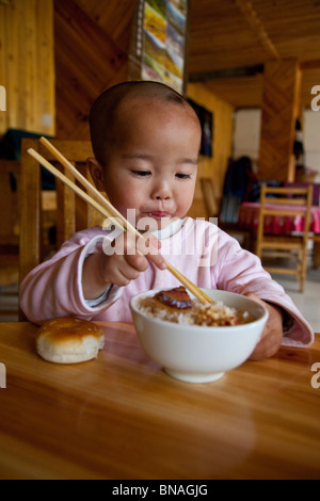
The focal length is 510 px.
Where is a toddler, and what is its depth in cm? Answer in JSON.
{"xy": [157, 207], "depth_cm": 60.8}
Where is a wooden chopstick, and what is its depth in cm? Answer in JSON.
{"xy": [105, 208], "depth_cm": 49.3}
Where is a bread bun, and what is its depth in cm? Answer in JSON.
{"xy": [69, 340], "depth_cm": 48.0}
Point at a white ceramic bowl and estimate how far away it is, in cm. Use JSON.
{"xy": [200, 340], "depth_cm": 40.8}
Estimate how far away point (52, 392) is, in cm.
42.9
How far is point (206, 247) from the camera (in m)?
0.704
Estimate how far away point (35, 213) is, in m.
0.730
